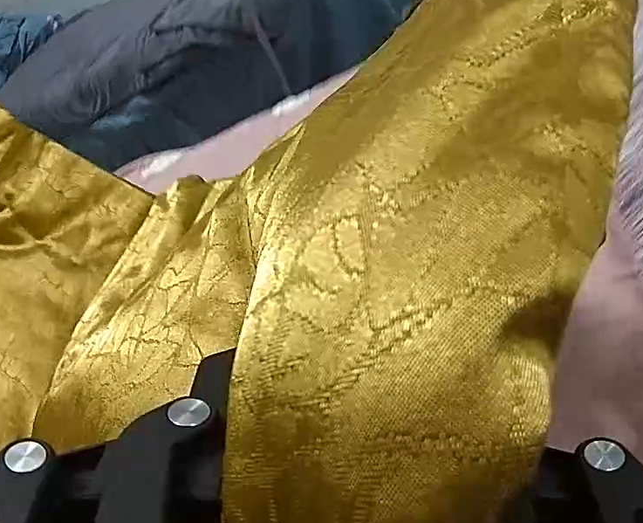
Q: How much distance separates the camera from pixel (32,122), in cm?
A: about 132.1 centimetres
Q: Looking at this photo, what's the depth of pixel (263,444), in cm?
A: about 7.1 centimetres
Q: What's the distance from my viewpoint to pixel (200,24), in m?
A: about 0.868 metres
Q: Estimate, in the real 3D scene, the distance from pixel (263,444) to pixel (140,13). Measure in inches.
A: about 55.3 inches
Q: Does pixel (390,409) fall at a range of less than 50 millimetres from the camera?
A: no
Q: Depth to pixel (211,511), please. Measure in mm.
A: about 70 millimetres
